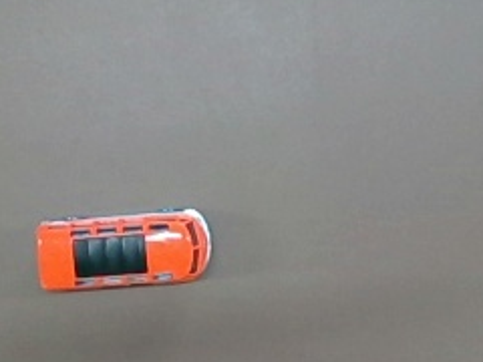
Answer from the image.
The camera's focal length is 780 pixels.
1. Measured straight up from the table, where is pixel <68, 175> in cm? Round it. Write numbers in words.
Zero centimetres.
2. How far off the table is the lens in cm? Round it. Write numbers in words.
Fifty-eight centimetres.
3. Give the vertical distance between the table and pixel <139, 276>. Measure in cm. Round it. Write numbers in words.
Four centimetres.
